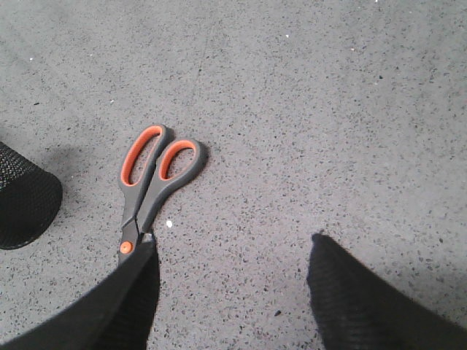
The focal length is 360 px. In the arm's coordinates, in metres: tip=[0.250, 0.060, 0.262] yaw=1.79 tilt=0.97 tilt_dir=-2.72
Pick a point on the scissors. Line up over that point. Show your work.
Scissors: at (147, 195)
Where the gripper would land: (305, 332)
Offset right in the picture ≈ -0.118 m
Offset up in the picture ≈ 0.114 m
Picture right, in the arm's axes = (cos(yaw), sin(yaw)) = (cos(1.79), sin(1.79)) = (-0.217, 0.976)
Picture up, in the arm's axes = (-sin(yaw), cos(yaw)) = (-0.976, -0.217)
Move = offset right * picture right + offset up * picture up = -0.118 * (-0.217, 0.976) + 0.114 * (-0.976, -0.217) = (-0.086, -0.140) m
Target = tip + move = (0.250, 0.060) + (-0.086, -0.140) = (0.164, -0.080) m
Length of the move = sqrt((-0.086)^2 + (-0.140)^2) = 0.164 m
Already lined up (within 0.02 m)? 0.164 >= 0.02, so no
